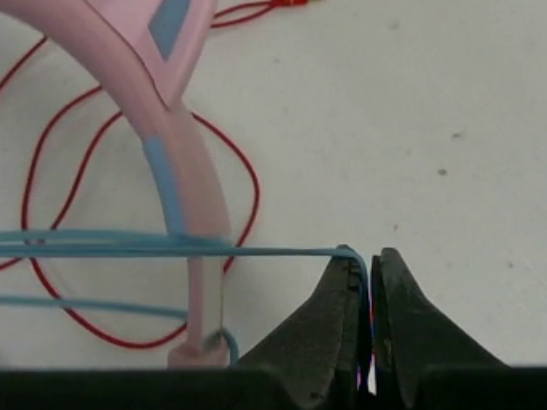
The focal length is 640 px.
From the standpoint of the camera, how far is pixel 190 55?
0.480ft

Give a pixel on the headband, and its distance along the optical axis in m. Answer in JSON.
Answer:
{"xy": [184, 151], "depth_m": 0.149}

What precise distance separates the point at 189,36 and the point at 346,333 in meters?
0.083

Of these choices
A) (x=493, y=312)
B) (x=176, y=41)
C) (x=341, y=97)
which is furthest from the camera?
(x=341, y=97)

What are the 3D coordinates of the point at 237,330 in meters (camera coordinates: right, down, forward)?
(-0.019, 0.070, 0.369)

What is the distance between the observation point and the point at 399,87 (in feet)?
1.321

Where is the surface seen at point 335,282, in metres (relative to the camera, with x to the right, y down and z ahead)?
(0.012, 0.014, 0.120)

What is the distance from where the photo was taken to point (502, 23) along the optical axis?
16.21 inches

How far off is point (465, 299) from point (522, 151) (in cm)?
10.3

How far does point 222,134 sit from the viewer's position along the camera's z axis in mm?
397

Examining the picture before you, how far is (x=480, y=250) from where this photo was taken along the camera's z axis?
1.222 ft

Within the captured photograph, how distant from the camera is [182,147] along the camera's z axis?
0.149m

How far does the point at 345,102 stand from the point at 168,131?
0.268 meters

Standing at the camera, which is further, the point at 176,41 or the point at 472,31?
the point at 472,31

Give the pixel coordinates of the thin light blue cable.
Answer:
[97, 246]

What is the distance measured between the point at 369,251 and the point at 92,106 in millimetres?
192

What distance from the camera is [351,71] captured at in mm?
407

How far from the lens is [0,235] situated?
38.5cm

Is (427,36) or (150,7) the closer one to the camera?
(150,7)
